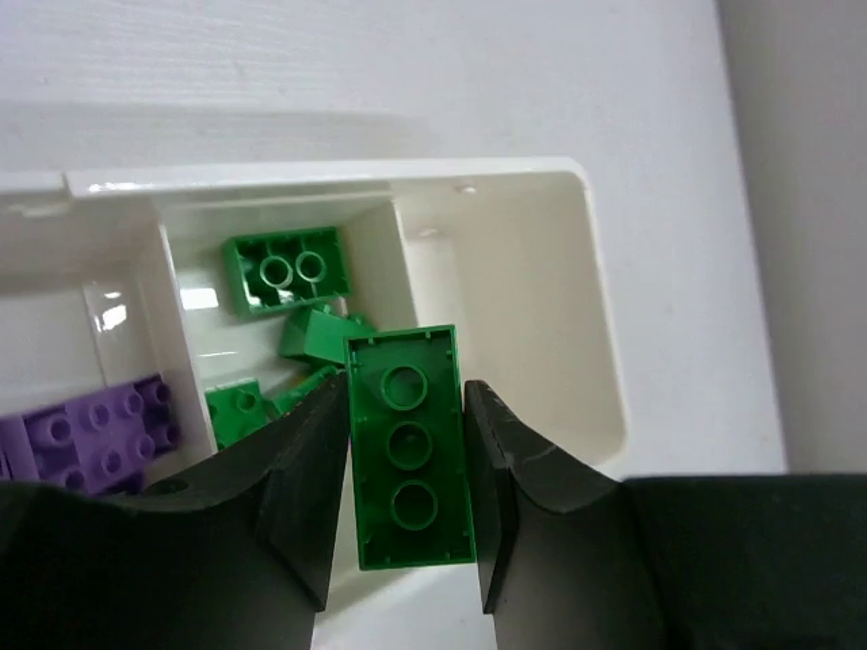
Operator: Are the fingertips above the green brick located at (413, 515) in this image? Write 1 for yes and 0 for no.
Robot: 1
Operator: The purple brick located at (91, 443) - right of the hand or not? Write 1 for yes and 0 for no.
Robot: 0
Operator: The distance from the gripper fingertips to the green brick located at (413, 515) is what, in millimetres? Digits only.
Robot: 34
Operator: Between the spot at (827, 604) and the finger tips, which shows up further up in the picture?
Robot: the finger tips
